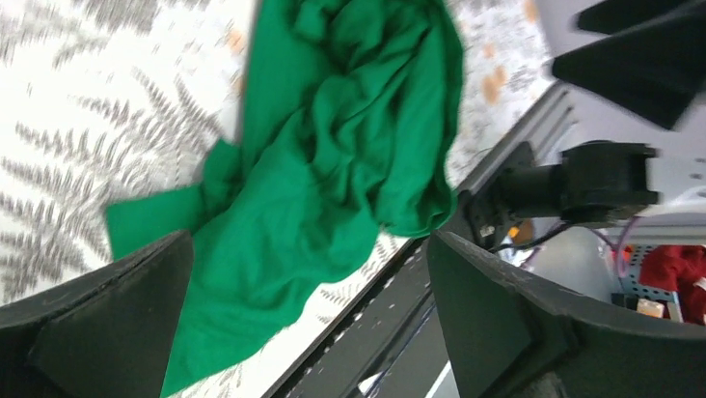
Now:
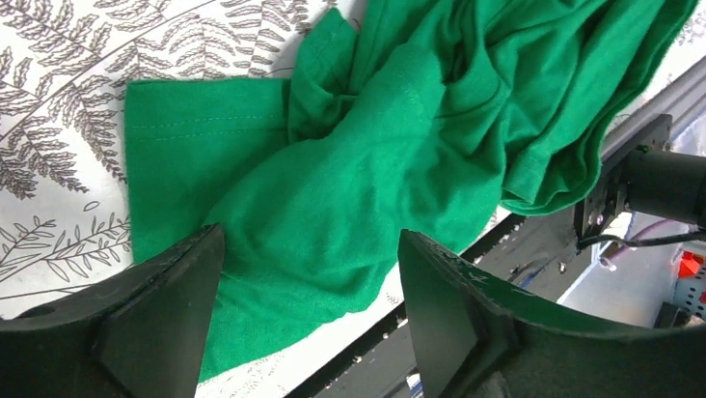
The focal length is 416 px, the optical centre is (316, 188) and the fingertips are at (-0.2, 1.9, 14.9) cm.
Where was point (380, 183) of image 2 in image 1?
[274, 231]
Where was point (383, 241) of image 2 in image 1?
[283, 269]
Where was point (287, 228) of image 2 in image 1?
[217, 270]
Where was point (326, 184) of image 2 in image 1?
[234, 237]
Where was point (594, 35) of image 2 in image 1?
[399, 110]
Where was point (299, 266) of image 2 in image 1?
[233, 294]
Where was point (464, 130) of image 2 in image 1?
[332, 188]
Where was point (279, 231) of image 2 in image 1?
[212, 273]
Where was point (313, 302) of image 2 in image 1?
[249, 318]
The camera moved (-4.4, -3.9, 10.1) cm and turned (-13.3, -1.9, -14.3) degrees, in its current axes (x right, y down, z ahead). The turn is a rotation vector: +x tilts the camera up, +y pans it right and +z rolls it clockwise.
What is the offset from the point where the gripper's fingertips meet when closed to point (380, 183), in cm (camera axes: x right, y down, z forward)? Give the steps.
Same point in image 1: (274, 231)
Lens distortion: small
With the camera's turn undone = (274, 231) rotated by (13.3, 1.9, 14.3) degrees = (290, 125)
Shift in x = 290 - 380 = -90 px
Pixels from centre = 290 - 316 = -26 px
Depth = (focal length * move right - pixels from centre * move ahead) / shift = (416 * (-4.4) - (-26) * 10.1) / (-90) = (-1830.4 - (-262.6)) / (-90) = -1567.8 / (-90) = 17.4 cm
Right of the camera = (x - centre x) * depth / focal length = (380 - 316) * 17.4 / 416 = 2.7 cm
Down from the camera = (y - centre y) * depth / focal length = (183 - 188) * 17.4 / 416 = -0.2 cm
Offset = (right, down, depth) - fingertips = (2.7, -0.2, 17.4) - (-0.2, 1.9, 14.9) = (2.9, -2.1, 2.5) cm
Would the fingertips close on that exact spot? no
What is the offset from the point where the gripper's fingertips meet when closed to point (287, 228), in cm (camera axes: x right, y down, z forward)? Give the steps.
Same point in image 1: (217, 270)
Lens distortion: small
With the camera's turn undone = (217, 270) rotated by (13.3, 1.9, 14.3) degrees = (228, 148)
Shift in y = 148 - 228 = -80 px
Pixels from centre = 148 - 188 = -40 px
Depth = (focal length * move down - pixels from centre * move ahead) / shift = (416 * (-3.9) - (-40) * 10.1) / (-80) = (-1622.4 - (-404)) / (-80) = -1218.4 / (-80) = 15.2 cm
Right of the camera = (x - centre x) * depth / focal length = (287 - 316) * 15.2 / 416 = -1.1 cm
Down from the camera = (y - centre y) * depth / focal length = (228 - 188) * 15.2 / 416 = 1.5 cm
Offset = (right, down, depth) - fingertips = (-1.1, 1.5, 15.2) - (-0.2, 1.9, 14.9) = (-0.9, -0.4, 0.3) cm
Would the fingertips close on that exact spot? yes
